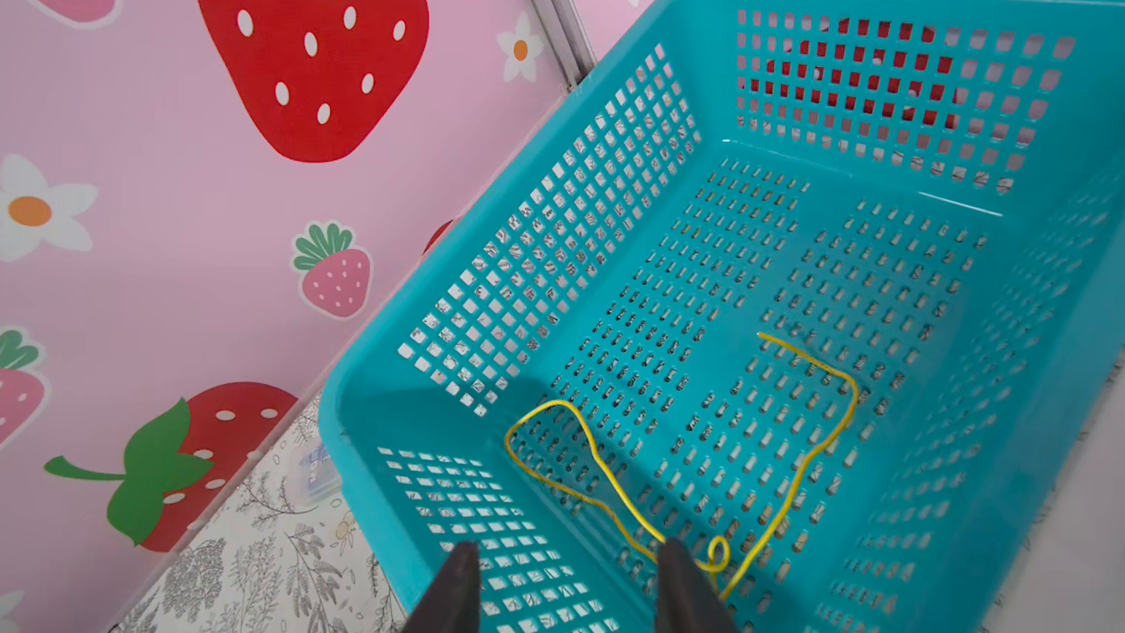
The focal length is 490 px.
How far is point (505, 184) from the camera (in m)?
0.290
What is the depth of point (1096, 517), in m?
0.192
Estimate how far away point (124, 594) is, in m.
0.442
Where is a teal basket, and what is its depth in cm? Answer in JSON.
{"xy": [894, 169], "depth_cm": 29.7}
